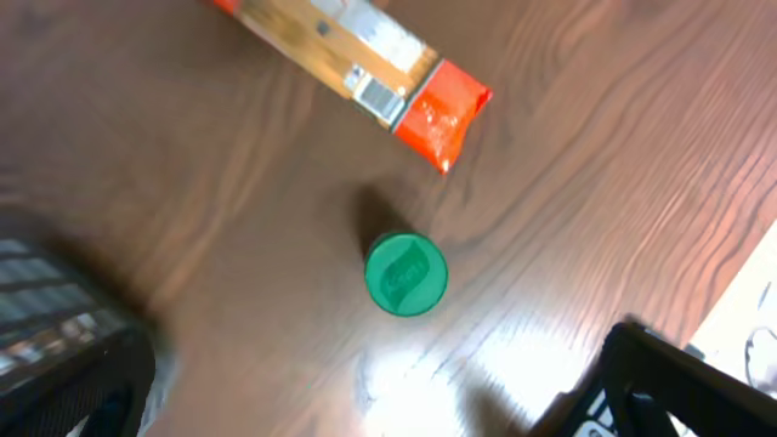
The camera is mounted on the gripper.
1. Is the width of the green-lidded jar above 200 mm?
no
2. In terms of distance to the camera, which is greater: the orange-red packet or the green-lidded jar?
orange-red packet
